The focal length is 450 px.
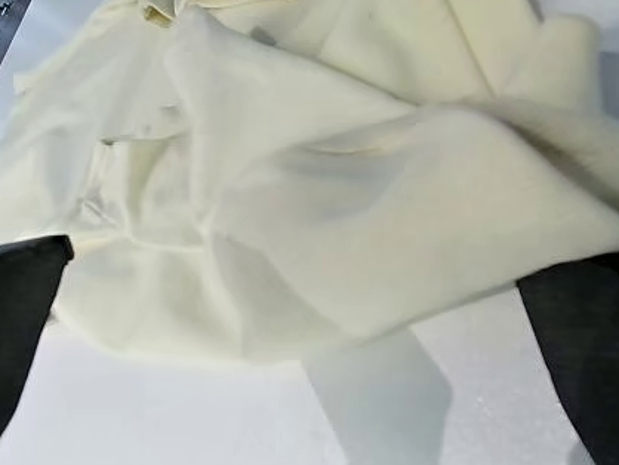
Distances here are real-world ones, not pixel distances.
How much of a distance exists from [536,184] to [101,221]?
0.179m

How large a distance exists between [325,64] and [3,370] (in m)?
0.105

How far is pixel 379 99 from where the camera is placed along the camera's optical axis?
0.112m

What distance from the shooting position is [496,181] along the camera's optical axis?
7.0cm

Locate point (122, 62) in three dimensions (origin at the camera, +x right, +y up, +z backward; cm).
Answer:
(-11.9, 10.8, -29.1)

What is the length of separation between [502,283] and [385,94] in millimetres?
60

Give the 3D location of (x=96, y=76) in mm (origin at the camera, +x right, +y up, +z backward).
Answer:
(-144, 106, -310)

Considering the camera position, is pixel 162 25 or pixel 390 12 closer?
pixel 390 12

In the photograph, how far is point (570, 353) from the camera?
0.212 ft

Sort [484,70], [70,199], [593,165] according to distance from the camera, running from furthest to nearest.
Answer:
[70,199], [484,70], [593,165]

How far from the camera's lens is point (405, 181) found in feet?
0.279

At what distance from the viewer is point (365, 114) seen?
0.113 meters

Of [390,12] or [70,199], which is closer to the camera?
[390,12]

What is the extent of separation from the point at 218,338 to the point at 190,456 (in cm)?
4.4

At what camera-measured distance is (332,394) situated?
11.7cm

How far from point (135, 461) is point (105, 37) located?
0.309m

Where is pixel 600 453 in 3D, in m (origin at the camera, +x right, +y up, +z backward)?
(0.049, -0.037, -0.073)

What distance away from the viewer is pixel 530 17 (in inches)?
3.95

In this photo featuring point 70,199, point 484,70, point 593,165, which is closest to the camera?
point 593,165

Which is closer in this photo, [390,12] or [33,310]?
[33,310]

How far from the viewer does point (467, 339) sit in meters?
0.094

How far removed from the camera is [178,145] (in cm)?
18.3

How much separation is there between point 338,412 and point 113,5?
359mm
